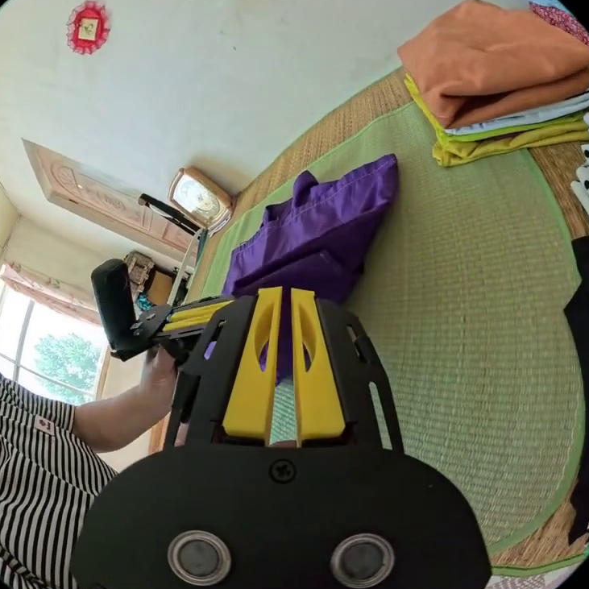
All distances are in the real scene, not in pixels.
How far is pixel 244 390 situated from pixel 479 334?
0.19 m

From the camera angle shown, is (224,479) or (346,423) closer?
(224,479)

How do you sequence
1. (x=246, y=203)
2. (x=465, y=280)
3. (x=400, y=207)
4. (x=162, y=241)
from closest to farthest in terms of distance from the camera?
1. (x=465, y=280)
2. (x=400, y=207)
3. (x=246, y=203)
4. (x=162, y=241)

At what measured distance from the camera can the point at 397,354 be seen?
0.21 m

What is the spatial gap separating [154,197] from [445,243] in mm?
1394

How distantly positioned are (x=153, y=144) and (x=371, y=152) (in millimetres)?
908

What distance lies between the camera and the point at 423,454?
0.14m

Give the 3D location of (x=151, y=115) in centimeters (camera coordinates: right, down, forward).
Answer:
(-53.2, -67.8, 58.2)

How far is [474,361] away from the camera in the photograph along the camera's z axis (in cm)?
14.7

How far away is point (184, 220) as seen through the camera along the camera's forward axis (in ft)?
4.06

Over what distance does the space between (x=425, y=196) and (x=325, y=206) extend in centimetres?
17.9

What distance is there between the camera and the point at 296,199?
1.458 ft

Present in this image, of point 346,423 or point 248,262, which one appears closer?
point 346,423

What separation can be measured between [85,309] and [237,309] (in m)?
2.98

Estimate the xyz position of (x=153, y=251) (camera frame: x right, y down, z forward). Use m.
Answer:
(-1.293, -0.396, 1.807)

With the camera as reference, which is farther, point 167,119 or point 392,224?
point 167,119

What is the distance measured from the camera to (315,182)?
0.43 metres

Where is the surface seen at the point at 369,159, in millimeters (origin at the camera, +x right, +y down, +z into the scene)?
(138, -244, 355)

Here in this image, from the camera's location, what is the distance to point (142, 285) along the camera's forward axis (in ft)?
6.00

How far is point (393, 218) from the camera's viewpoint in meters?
0.27

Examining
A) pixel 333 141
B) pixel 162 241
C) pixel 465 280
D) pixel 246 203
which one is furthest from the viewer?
pixel 162 241

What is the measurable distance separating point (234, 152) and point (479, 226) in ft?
2.83

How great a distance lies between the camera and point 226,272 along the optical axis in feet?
2.40
